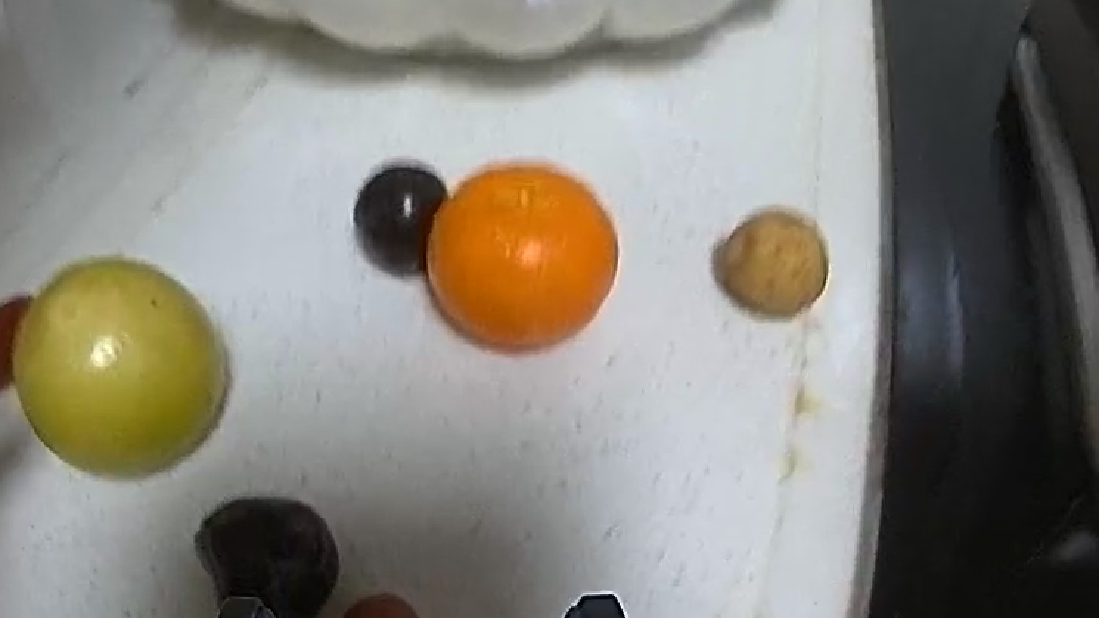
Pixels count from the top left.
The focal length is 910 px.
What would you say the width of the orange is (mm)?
43
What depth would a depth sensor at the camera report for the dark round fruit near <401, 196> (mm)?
223
